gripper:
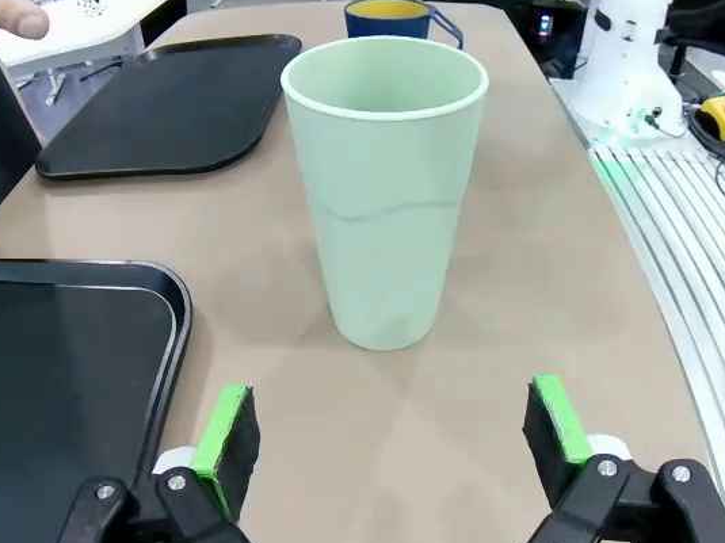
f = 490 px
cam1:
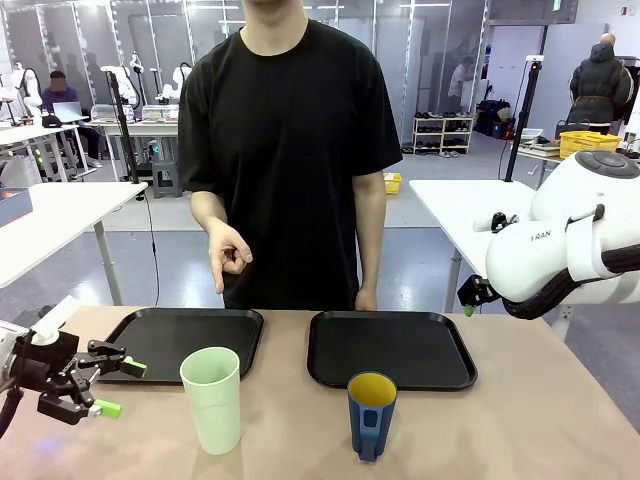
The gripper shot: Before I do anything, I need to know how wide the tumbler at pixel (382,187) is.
75 millimeters.
